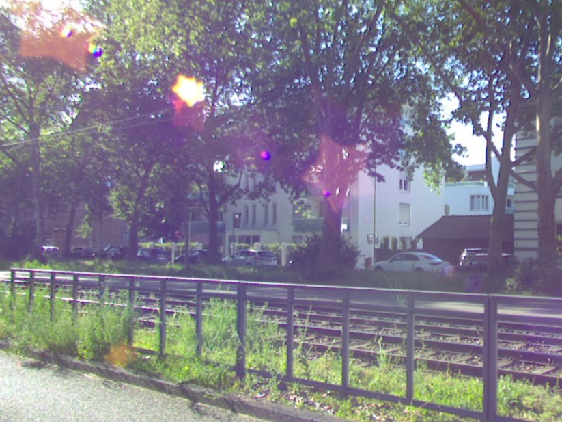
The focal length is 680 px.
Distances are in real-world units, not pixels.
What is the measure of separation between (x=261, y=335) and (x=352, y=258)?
2526cm

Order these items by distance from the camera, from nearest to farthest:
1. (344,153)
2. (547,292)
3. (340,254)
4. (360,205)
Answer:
(547,292), (344,153), (340,254), (360,205)

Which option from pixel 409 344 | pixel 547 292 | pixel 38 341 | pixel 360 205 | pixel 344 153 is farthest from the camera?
pixel 360 205

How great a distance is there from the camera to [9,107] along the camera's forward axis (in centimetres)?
4732

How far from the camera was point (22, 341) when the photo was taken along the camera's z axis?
34.3ft

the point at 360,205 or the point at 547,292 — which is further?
the point at 360,205

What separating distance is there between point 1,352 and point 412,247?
5201 cm

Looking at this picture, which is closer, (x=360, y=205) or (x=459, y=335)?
(x=459, y=335)

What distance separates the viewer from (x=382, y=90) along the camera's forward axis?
33.6 meters

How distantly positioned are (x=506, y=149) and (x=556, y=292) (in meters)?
5.18

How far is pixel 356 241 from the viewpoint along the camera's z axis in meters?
55.0

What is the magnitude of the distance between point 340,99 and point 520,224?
744 inches

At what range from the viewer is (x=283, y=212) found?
62.1 m

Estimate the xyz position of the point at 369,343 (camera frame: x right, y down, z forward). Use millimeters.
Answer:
(1470, 2082, 10969)

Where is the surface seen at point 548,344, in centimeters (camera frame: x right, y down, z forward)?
(429, 208, 1041)

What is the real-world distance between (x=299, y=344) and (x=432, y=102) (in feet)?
95.5

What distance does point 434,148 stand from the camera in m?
35.8

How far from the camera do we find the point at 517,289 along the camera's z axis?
69.6 feet

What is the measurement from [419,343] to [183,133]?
25.8 meters

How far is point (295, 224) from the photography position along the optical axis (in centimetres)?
5821

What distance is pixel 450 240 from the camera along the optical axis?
47.3m

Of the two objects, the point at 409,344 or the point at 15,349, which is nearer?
the point at 15,349

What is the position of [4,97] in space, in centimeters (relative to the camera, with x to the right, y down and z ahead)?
(-1835, -744, 4999)
